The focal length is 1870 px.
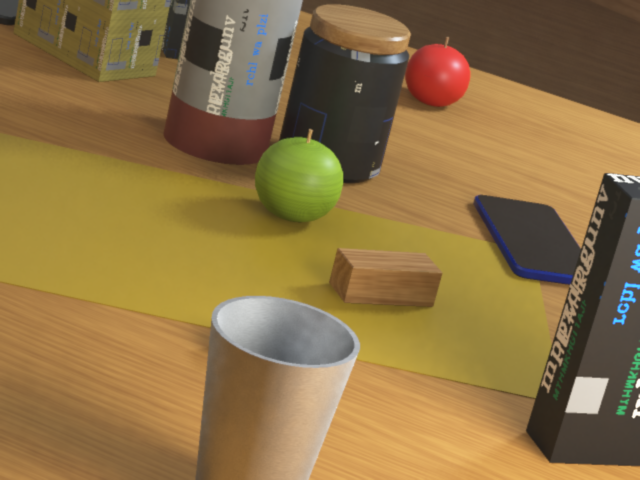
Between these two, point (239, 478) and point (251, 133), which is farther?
point (251, 133)

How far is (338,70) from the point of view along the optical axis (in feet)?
4.883

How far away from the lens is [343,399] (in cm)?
117.7

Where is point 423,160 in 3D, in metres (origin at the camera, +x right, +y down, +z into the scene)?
(0.090, -0.069, 1.628)

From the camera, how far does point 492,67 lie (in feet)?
14.752

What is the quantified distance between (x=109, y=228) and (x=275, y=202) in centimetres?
13.5

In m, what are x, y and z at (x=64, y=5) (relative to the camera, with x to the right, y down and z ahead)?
(-0.225, -0.206, 1.640)

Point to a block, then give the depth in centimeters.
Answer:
(385, 277), 131.3 centimeters

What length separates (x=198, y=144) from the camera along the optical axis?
150.7 cm

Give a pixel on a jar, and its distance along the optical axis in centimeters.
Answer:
[348,86], 149.1 centimeters

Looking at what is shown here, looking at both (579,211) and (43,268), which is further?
(579,211)

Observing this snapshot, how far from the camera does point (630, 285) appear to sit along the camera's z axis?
111.9 cm

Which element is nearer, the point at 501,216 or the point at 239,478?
the point at 239,478

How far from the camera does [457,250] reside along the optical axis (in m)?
1.450

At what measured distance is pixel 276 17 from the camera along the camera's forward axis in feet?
4.827

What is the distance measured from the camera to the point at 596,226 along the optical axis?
1.128m

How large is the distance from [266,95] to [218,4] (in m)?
0.086

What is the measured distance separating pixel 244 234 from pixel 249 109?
0.498 ft

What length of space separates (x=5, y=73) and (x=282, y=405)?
2.333 ft
